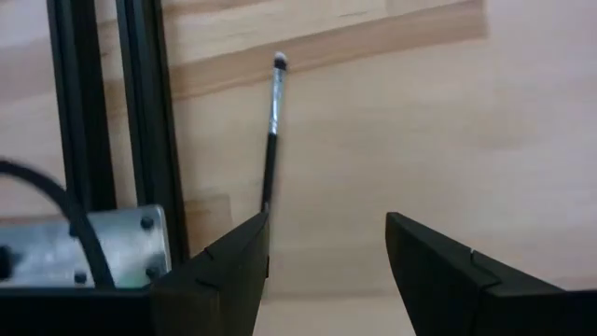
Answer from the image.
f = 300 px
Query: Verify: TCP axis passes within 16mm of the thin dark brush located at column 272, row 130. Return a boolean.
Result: false
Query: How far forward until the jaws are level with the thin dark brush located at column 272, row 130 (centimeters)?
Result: about 10.5cm
